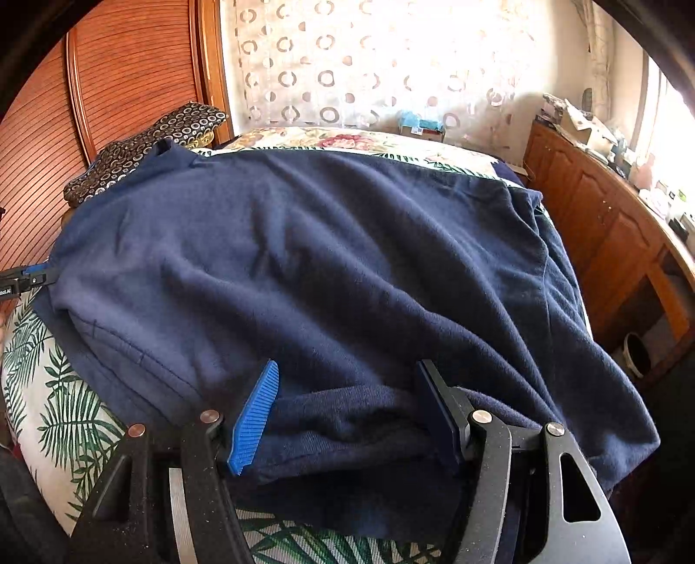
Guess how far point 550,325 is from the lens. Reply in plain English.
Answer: Along the camera's viewing axis, point 550,325 is 11.8 cm out.
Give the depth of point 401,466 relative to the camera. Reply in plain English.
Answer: The range from the camera to point 401,466 is 9.2 cm.
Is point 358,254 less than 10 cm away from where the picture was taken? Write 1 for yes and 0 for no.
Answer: 0
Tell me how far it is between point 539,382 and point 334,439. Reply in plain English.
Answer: The actual distance between point 539,382 and point 334,439 is close to 9.6 cm.
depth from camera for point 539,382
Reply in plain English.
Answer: Point 539,382 appears at a camera distance of 9.9 cm.
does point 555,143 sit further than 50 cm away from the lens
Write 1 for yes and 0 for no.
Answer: 1
